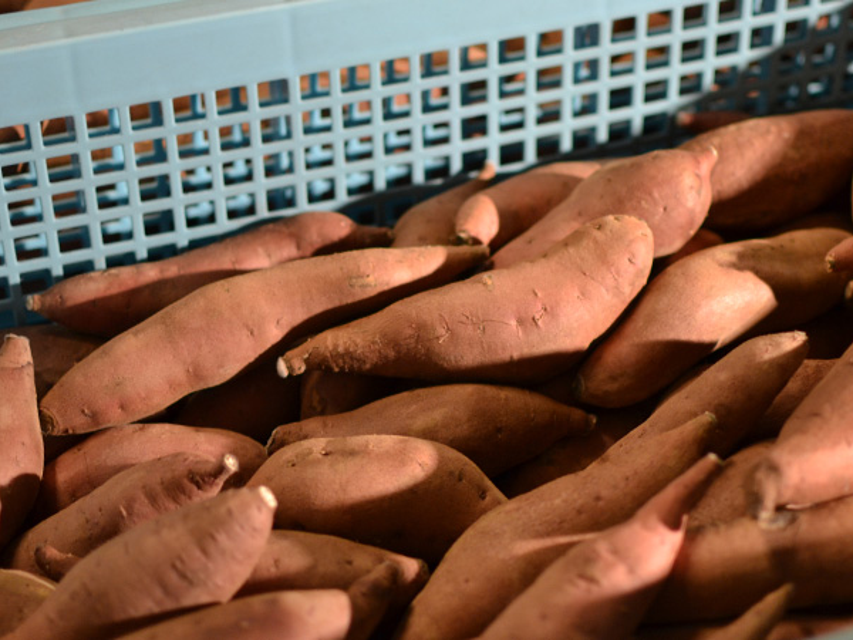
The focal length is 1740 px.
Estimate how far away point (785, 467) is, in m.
0.642
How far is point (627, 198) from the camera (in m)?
0.798
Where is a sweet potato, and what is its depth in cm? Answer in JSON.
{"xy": [236, 329], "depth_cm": 77.0}
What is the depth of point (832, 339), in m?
0.803
